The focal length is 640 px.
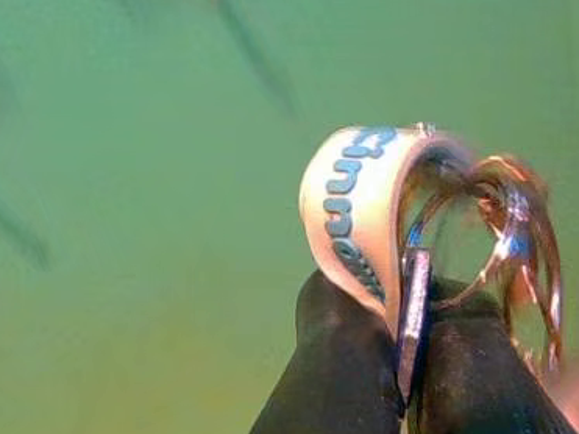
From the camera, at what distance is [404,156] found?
0.081 metres

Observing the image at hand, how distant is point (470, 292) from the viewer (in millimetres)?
81

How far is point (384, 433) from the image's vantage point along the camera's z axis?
6.4cm

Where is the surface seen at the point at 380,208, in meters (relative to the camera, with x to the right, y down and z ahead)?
(0.011, -0.001, 0.079)

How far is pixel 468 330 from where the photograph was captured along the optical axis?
75 mm

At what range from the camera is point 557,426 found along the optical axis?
0.063 metres

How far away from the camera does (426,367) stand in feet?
0.245

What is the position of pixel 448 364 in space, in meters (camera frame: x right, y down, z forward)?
(0.018, 0.017, 0.071)

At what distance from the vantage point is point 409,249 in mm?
83

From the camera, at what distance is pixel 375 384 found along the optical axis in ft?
0.225

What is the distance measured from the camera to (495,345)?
0.236ft

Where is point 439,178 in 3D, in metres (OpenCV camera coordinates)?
(0.021, -0.005, 0.088)
